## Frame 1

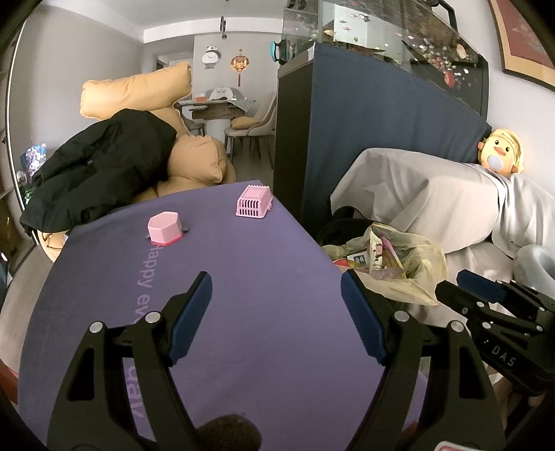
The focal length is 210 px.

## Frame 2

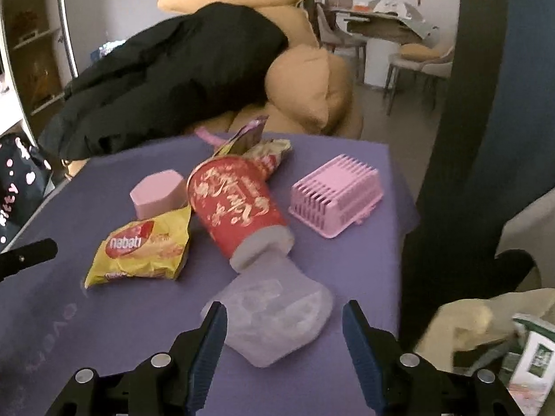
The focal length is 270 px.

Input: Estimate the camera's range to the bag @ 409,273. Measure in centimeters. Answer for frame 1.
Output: 33.8 cm.
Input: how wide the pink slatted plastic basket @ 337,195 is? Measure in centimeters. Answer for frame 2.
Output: 6.1 cm.
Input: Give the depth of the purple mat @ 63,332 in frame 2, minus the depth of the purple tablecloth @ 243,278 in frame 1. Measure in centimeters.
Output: -10.0 cm.
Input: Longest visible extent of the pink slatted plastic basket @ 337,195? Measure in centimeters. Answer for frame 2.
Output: 8.7 cm.
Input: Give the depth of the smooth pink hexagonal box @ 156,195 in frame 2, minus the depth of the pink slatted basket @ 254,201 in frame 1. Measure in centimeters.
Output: -14.7 cm.
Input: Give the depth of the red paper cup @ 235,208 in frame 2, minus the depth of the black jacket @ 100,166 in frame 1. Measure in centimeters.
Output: -31.4 cm.
